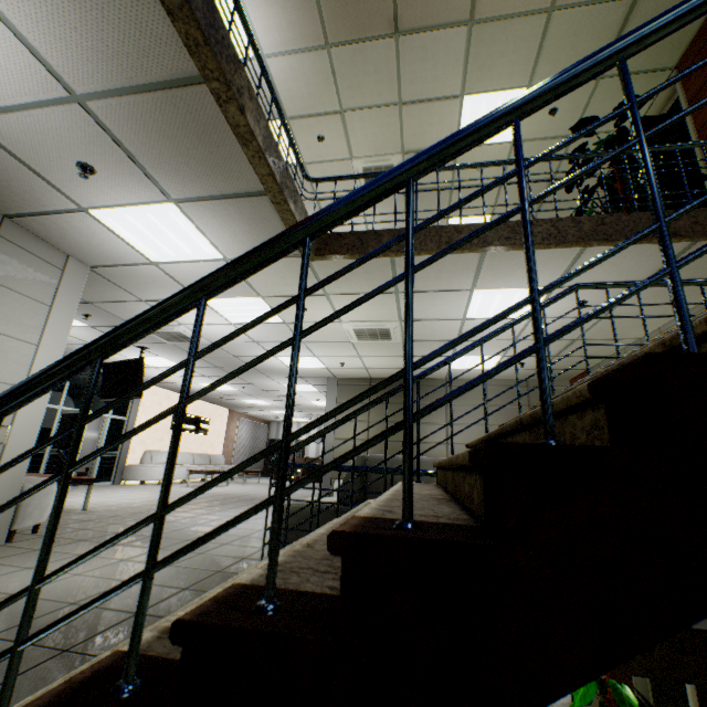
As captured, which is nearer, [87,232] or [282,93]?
[87,232]

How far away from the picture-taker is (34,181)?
3.21 meters

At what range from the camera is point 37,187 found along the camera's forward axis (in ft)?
10.8

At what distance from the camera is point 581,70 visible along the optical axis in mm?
982

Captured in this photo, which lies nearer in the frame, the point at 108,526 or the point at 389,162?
the point at 108,526

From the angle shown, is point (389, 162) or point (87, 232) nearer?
point (87, 232)

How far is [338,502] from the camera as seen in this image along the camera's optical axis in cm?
311

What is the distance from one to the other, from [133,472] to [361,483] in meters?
10.8

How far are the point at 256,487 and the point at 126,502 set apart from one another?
590cm

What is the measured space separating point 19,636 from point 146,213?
3687mm

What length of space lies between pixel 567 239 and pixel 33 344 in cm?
588

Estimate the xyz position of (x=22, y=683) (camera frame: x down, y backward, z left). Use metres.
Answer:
(1.45, -1.56, 1.46)

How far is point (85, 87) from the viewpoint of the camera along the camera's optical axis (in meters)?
2.35

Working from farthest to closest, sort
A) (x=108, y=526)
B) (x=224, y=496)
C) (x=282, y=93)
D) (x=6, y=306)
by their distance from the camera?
(x=224, y=496) → (x=282, y=93) → (x=108, y=526) → (x=6, y=306)

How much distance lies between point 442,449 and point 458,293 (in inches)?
206

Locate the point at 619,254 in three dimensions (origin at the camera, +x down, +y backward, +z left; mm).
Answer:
(-1060, -3791, -2849)

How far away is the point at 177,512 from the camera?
21.1ft

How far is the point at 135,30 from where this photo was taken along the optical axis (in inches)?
79.4

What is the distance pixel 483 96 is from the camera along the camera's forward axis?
574cm

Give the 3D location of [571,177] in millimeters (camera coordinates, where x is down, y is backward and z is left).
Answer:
(-452, -908, -560)

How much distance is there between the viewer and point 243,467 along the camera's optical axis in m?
0.83

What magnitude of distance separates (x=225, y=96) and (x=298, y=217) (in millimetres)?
1259

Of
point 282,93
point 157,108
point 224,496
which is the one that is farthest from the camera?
point 224,496
